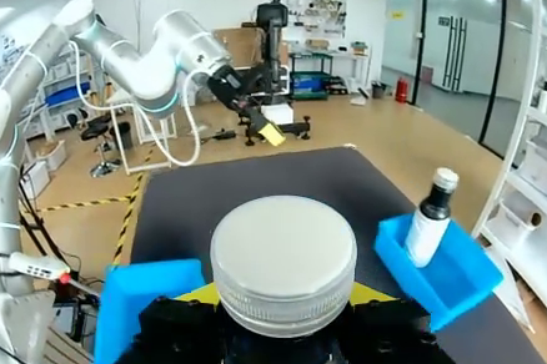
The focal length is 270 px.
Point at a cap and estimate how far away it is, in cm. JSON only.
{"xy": [284, 249], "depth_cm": 7.5}
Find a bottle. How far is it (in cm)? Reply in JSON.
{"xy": [431, 217], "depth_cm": 40.5}
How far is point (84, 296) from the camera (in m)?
0.767
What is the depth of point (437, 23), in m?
3.116
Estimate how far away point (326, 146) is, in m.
2.689
